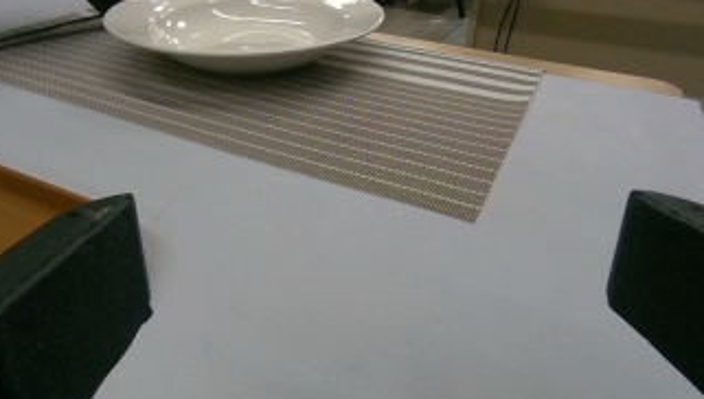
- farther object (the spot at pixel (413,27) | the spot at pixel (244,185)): The spot at pixel (413,27)
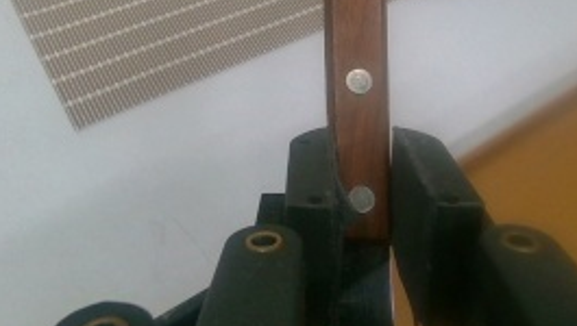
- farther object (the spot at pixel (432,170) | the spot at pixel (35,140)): The spot at pixel (35,140)
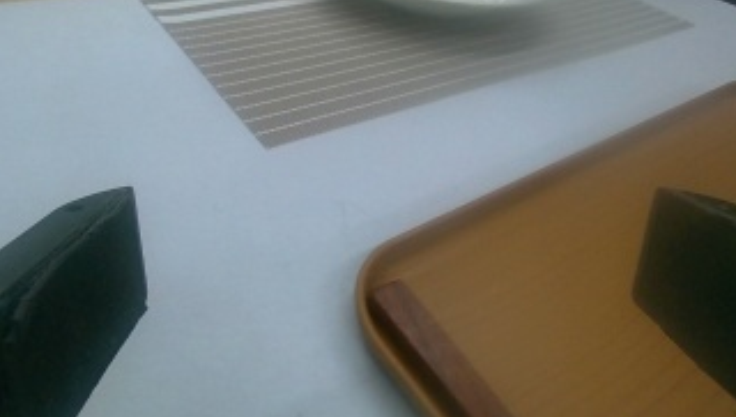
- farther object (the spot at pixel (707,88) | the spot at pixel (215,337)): The spot at pixel (707,88)
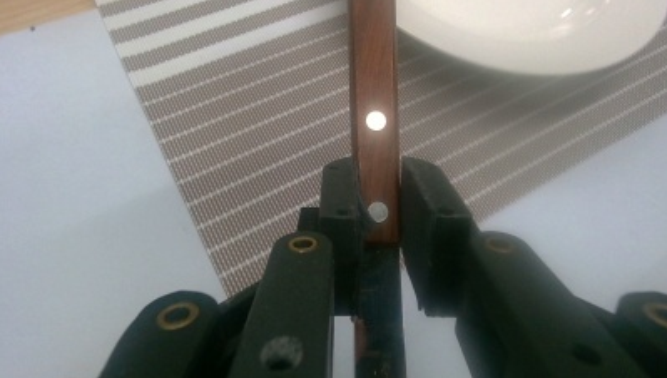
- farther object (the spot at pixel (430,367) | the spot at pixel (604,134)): The spot at pixel (604,134)
